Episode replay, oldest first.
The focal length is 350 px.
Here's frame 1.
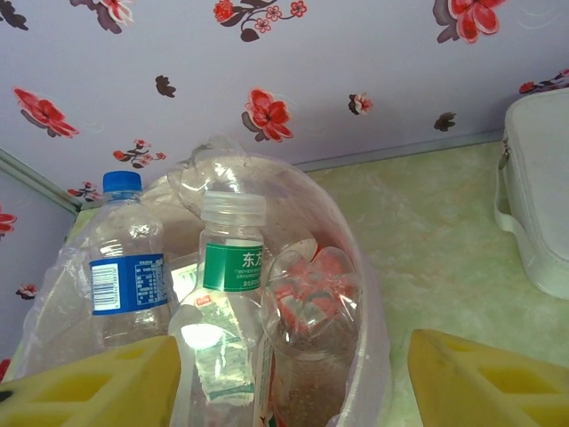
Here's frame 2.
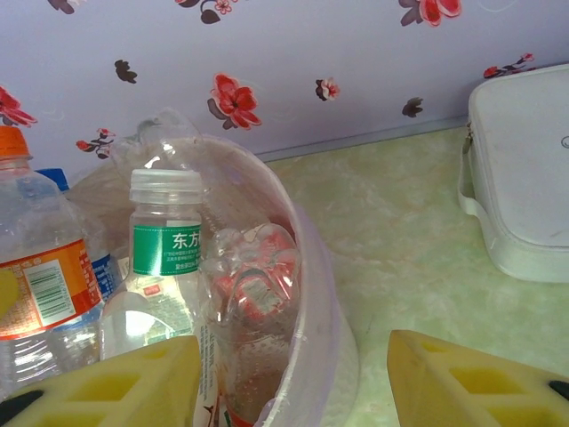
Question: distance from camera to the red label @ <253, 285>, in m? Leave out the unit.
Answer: 0.243

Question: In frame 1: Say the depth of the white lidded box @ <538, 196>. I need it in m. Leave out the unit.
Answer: 0.384

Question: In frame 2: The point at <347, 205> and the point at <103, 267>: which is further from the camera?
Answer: point at <347, 205>

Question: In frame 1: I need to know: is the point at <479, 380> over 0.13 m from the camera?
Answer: no

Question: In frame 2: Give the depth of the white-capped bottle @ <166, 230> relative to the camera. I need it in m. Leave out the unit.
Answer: 0.190

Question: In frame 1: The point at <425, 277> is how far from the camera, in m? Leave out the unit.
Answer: 0.474

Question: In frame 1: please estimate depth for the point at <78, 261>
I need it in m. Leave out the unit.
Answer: 0.290

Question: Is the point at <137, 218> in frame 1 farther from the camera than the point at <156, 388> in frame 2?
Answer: yes

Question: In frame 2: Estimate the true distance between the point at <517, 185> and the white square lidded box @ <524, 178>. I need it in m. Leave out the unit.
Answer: 0.012

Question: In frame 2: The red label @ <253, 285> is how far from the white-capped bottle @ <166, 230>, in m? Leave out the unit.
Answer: 0.079

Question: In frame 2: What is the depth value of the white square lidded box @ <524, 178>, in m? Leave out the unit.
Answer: 0.378

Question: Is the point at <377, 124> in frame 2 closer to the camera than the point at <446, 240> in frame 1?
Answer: no

